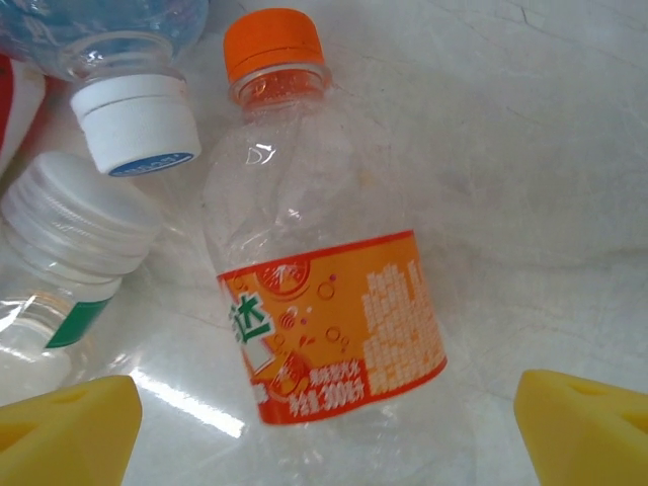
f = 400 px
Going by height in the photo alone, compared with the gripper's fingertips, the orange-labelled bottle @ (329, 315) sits higher.
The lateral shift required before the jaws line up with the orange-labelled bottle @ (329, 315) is 0.1 cm right.
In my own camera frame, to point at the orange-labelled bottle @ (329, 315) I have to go up.
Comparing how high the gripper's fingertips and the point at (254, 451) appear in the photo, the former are higher.
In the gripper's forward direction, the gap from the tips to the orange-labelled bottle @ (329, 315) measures 1.3 cm.
